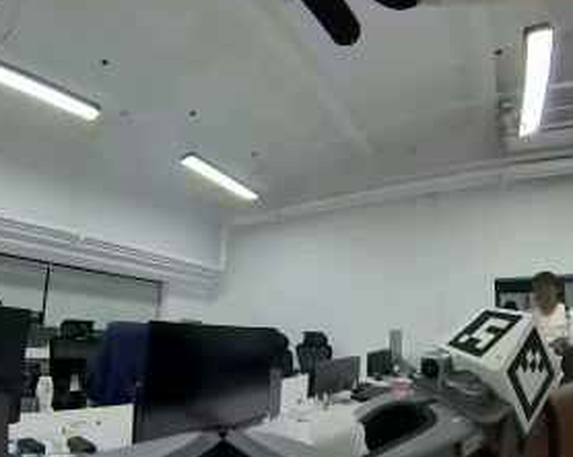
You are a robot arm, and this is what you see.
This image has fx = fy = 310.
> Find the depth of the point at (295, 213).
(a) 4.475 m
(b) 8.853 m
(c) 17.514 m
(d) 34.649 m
a
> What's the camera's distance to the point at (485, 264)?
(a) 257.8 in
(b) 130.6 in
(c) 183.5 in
b
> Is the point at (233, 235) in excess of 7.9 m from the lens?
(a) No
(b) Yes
a
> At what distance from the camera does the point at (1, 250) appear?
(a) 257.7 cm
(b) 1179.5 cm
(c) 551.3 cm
a
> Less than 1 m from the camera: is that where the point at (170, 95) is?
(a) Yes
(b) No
b
